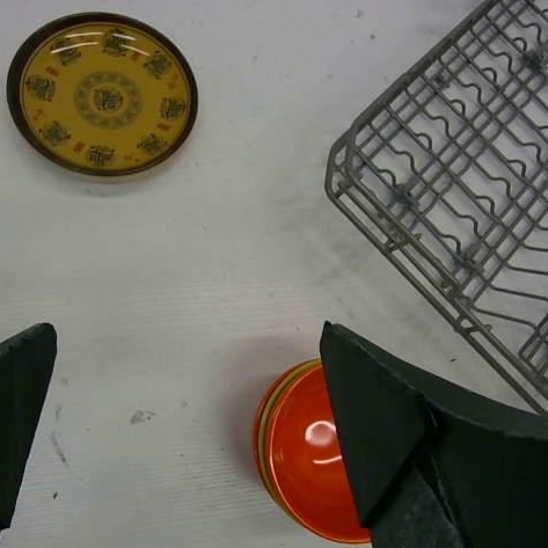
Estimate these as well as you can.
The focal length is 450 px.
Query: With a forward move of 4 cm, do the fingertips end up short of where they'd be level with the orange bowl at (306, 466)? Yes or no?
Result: no
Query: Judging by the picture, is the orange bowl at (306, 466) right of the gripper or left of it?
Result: right
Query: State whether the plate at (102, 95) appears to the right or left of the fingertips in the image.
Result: left
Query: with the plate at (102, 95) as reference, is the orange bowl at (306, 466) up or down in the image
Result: down
